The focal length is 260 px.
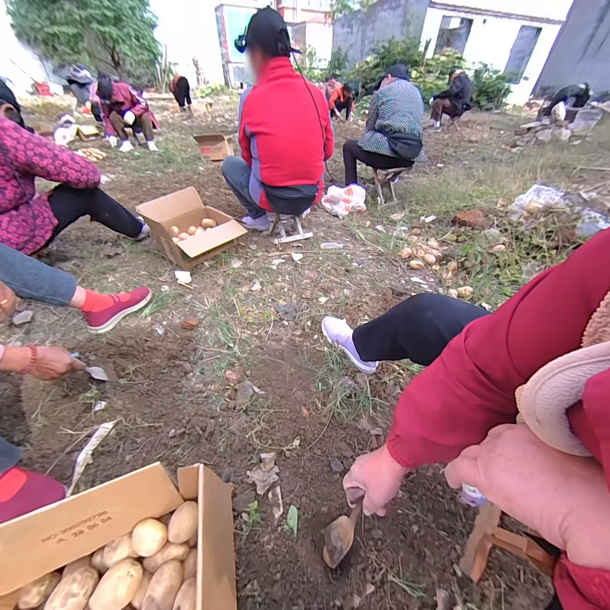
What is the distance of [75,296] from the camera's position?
2.923 ft

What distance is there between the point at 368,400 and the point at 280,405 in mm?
267

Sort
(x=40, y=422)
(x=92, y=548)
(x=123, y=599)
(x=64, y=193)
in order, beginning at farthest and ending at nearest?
(x=64, y=193), (x=40, y=422), (x=92, y=548), (x=123, y=599)

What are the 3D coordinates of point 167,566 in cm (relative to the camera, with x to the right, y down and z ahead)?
(-23.6, 45.1, 45.5)

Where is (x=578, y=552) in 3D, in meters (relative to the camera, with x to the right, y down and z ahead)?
(0.174, 0.158, 0.167)

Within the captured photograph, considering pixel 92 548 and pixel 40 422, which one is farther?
pixel 40 422

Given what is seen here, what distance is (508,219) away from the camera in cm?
155.2

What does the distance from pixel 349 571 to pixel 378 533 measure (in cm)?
9.3

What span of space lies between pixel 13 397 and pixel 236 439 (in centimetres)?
69.2

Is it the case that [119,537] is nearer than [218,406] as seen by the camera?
Yes

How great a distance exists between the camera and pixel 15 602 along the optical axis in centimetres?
45.9

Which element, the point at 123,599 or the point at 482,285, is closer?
the point at 123,599

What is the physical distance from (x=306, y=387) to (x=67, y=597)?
60.3 centimetres

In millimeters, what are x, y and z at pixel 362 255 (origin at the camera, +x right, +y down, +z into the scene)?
(325, -280, 1483)

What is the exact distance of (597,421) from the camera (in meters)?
0.133

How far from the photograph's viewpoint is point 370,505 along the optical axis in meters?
0.435

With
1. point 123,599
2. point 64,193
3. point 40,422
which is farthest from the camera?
point 64,193

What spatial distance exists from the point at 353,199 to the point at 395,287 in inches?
41.17

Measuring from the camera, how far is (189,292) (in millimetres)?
1184

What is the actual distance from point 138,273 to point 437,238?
1.701m

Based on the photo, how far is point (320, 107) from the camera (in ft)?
3.837

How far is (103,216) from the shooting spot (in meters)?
1.285

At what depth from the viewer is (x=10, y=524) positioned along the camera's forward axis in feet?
1.282
